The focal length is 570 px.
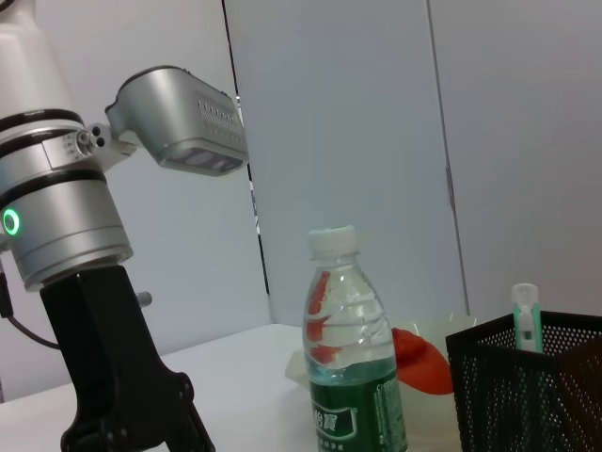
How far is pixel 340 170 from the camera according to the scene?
75.6 cm

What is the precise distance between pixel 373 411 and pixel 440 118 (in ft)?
1.200

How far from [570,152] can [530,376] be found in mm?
299

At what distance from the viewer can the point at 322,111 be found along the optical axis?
0.767m

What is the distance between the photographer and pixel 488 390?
30.6cm

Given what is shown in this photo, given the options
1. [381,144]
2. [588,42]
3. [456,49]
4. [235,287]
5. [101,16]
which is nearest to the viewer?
[588,42]

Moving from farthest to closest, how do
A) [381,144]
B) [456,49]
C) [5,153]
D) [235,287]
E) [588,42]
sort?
[235,287]
[381,144]
[456,49]
[588,42]
[5,153]

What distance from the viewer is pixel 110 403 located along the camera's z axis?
304 mm

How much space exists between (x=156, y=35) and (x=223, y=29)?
0.367ft

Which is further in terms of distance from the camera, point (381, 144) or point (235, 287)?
point (235, 287)

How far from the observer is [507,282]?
1.925ft

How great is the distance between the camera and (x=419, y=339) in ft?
1.627

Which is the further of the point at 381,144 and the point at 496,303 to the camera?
the point at 381,144

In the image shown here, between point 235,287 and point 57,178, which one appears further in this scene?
point 235,287

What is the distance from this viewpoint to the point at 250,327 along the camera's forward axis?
0.923 m

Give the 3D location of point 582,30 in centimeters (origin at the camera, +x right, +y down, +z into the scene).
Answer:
(23.4, -16.7, 48.8)

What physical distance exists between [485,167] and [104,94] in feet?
1.750

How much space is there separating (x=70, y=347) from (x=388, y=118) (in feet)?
1.532

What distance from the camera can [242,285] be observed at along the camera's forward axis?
91.7 cm

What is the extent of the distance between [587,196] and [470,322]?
16.0cm

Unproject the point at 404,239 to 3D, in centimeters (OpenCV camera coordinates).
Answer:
(11.8, 1.5, 68.8)

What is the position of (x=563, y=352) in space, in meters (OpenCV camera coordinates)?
(0.122, 0.059, 0.272)

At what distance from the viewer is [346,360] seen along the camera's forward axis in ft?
1.157
